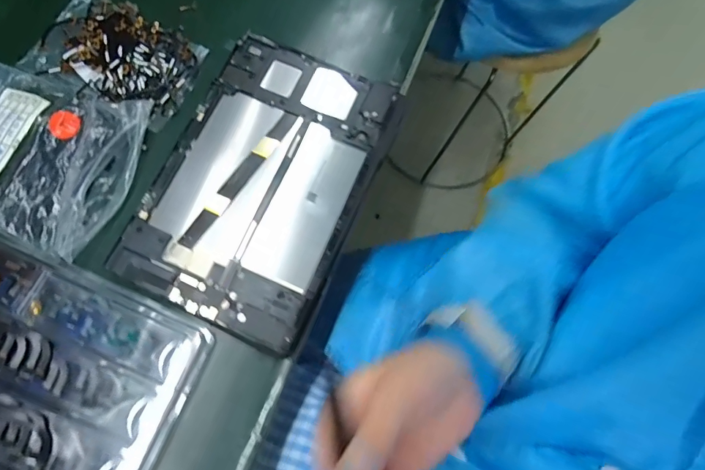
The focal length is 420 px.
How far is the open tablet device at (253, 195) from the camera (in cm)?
33.1
